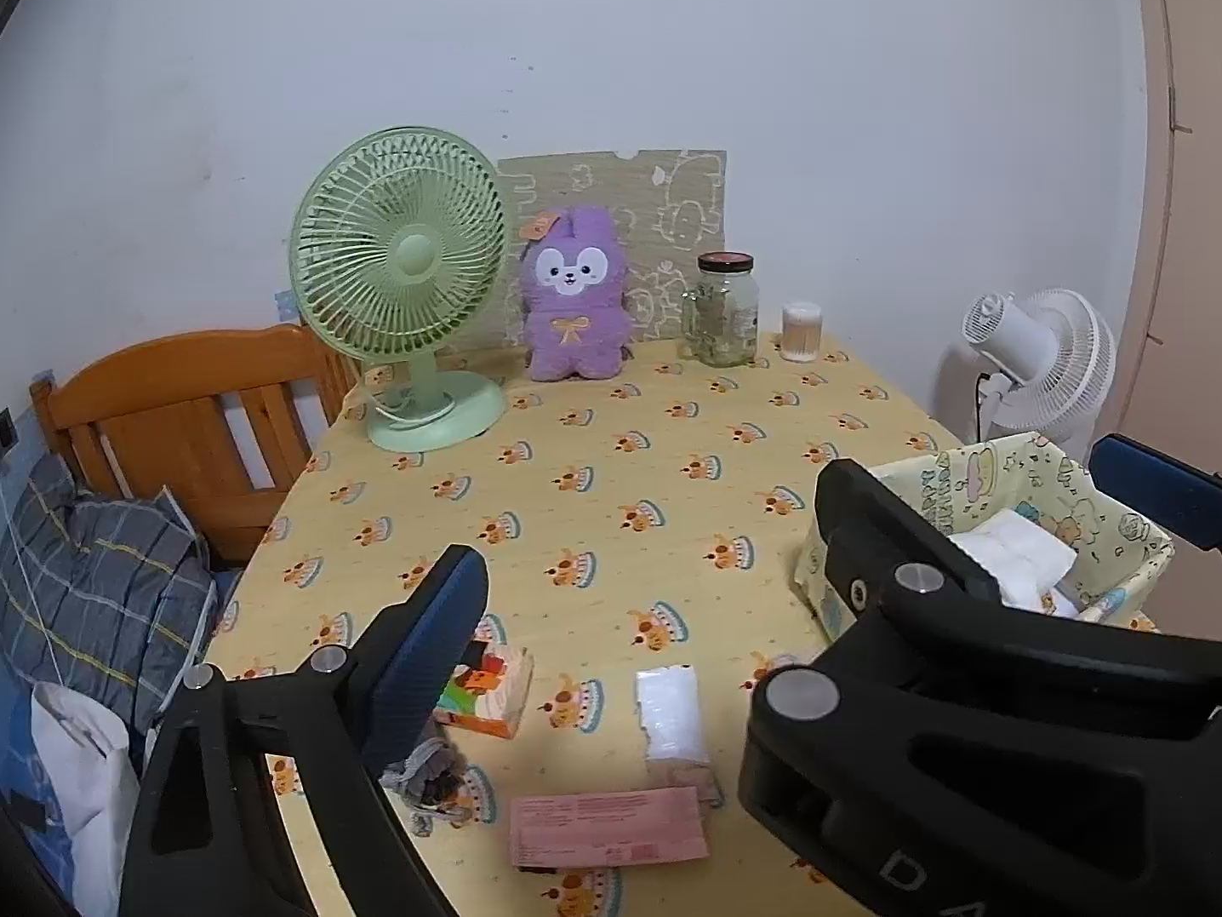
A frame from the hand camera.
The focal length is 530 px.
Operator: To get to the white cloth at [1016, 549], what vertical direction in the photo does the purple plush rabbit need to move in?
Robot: down
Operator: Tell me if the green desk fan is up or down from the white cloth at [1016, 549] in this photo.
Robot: up
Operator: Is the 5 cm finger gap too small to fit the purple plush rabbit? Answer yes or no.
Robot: yes
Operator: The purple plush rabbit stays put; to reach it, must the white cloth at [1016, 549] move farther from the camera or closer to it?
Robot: farther
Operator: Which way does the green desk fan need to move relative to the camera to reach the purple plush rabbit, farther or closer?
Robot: farther
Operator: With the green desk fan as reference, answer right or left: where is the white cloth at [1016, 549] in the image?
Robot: right
